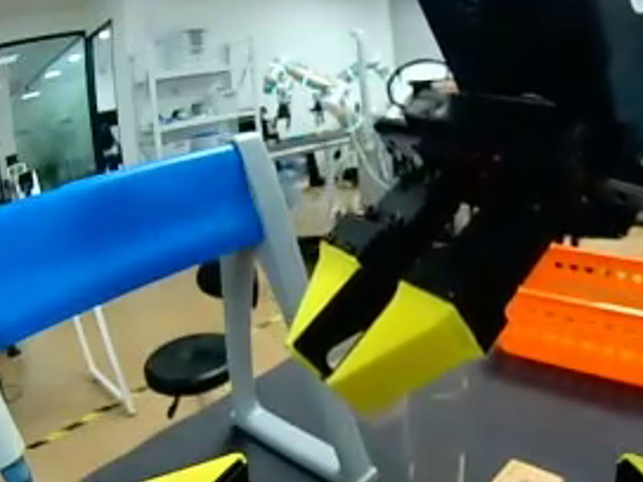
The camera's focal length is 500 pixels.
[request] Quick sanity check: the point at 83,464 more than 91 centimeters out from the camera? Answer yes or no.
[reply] yes
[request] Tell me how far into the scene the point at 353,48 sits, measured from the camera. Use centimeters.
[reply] 615.5 centimeters or so.
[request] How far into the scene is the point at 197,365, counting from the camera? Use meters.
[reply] 1.406 meters, roughly.
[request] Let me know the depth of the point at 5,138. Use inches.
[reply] Its depth is about 187.6 inches.
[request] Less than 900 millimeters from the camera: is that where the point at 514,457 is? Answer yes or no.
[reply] yes
